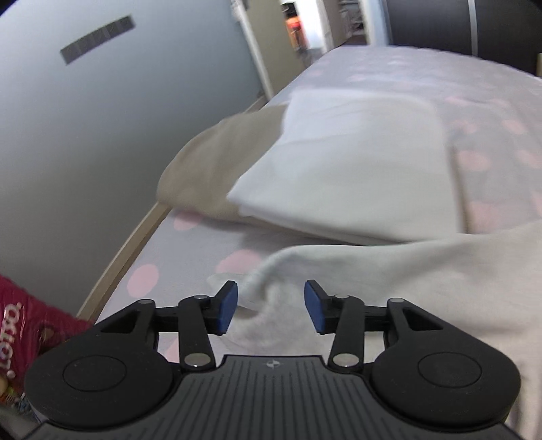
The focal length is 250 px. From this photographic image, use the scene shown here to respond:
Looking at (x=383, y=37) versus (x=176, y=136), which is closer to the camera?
(x=176, y=136)

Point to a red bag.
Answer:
[24,325]

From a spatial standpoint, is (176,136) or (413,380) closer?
(413,380)

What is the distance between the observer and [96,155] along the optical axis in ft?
3.129

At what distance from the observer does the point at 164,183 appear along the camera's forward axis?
470 millimetres

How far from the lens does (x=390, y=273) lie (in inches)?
7.91

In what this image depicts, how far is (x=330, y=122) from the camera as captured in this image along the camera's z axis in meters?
0.354

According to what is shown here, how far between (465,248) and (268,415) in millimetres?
248

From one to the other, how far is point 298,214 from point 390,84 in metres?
0.660

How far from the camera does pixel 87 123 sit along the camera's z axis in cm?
86.9

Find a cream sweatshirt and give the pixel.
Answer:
[390,271]

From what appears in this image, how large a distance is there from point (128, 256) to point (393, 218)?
1329 millimetres

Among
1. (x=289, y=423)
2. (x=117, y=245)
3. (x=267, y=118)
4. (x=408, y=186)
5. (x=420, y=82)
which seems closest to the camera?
(x=289, y=423)

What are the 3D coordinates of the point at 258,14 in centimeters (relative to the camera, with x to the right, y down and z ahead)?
(-10.9, -159.7, 140.0)

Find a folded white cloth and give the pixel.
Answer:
(346, 169)

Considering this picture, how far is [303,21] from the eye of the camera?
256.0 cm

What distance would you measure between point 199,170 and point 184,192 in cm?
5.0

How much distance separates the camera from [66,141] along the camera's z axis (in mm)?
805

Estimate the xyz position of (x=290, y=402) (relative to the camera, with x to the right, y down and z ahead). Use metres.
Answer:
(0.004, 0.040, 0.047)

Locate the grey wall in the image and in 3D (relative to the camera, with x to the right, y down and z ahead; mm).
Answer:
(85, 118), at (-867, -500, 848)

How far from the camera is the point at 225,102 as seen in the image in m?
1.535

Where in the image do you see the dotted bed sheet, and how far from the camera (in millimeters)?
[190,250], 417 millimeters
